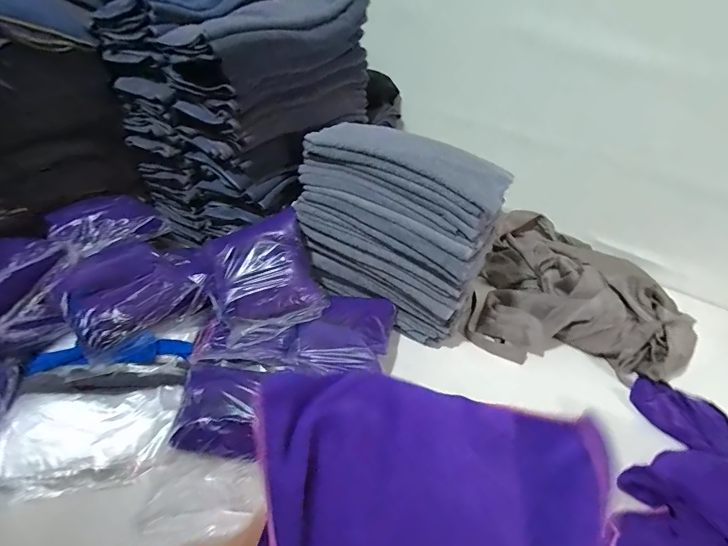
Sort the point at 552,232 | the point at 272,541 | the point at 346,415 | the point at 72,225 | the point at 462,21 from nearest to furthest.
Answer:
the point at 272,541, the point at 346,415, the point at 72,225, the point at 552,232, the point at 462,21

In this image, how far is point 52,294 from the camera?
0.619 m

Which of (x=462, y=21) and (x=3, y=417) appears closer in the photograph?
(x=3, y=417)

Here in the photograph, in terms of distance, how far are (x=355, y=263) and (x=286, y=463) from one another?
1.545 ft

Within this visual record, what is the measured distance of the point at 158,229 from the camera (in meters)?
0.712

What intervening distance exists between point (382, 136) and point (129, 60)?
496 mm

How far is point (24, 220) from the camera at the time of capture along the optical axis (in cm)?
71.4

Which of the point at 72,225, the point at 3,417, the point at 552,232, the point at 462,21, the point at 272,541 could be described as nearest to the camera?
the point at 272,541

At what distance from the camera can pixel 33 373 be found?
0.601 m

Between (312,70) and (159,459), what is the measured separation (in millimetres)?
676

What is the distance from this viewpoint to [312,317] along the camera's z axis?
680 millimetres

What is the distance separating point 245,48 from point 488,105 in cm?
105.1

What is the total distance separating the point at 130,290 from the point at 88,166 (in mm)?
397

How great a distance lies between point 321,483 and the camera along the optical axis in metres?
0.272

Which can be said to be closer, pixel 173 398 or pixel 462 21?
pixel 173 398

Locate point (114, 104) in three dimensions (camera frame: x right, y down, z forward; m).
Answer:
(-0.516, -0.350, 0.785)

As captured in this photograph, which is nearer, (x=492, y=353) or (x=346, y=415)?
(x=346, y=415)

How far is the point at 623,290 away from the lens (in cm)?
76.4

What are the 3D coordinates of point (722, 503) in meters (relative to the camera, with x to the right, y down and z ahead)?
(0.488, 0.314, 0.518)

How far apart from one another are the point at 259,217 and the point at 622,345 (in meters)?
0.747

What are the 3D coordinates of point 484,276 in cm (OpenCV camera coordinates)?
(28.1, 0.9, 88.6)

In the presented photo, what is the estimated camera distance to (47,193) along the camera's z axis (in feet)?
2.544

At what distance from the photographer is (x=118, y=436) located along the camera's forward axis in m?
0.547
